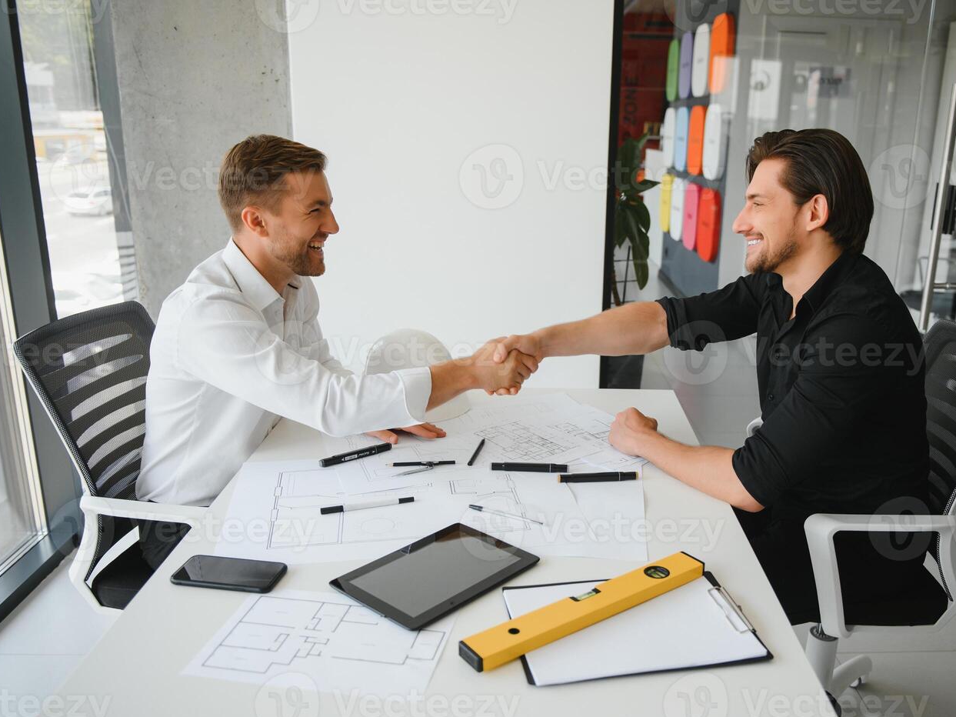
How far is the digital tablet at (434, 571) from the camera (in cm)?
135.0
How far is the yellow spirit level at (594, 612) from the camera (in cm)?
122.1
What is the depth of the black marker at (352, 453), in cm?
186.3
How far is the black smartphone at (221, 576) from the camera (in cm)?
134.4
